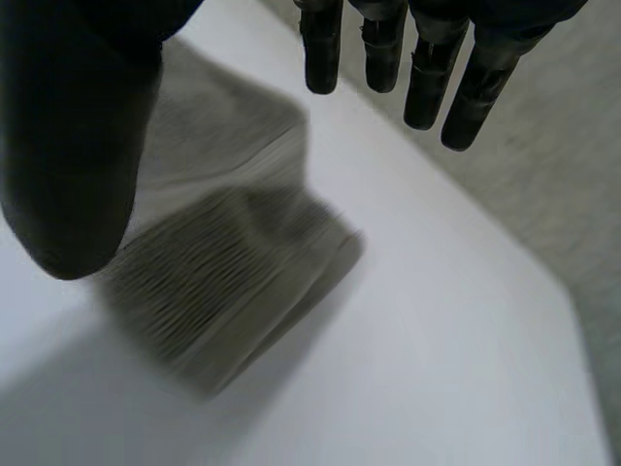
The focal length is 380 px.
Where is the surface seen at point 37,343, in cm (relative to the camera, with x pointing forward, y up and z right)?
(14.9, -4.5, -10.6)

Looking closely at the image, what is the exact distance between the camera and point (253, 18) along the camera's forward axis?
23.49 inches

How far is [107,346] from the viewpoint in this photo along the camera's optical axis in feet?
0.536

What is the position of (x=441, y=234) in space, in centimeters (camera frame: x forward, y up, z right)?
(45.1, -0.5, 15.8)

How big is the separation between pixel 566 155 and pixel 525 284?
0.678 ft

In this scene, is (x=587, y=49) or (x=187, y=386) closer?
(x=187, y=386)

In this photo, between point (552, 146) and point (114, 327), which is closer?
point (114, 327)

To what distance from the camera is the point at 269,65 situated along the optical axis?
19.88 inches

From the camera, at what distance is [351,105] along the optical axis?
593 millimetres

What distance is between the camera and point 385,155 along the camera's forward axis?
1.733ft

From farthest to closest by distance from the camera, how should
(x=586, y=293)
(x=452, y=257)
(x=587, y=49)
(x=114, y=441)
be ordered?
1. (x=586, y=293)
2. (x=587, y=49)
3. (x=452, y=257)
4. (x=114, y=441)

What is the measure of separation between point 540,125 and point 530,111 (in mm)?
27

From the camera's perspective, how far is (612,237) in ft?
1.854

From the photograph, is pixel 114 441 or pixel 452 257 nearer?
pixel 114 441

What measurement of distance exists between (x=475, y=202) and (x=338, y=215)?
38.8 cm

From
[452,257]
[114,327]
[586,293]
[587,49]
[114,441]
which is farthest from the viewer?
[586,293]

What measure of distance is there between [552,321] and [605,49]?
364 mm

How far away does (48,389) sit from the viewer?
0.467ft

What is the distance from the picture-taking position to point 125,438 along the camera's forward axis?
14.5 cm

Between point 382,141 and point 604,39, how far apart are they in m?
0.309

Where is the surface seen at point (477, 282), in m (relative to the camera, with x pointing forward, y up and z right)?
(0.421, -0.059, 0.188)

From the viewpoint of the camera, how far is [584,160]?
549 mm

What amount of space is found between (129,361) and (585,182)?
2.096 ft
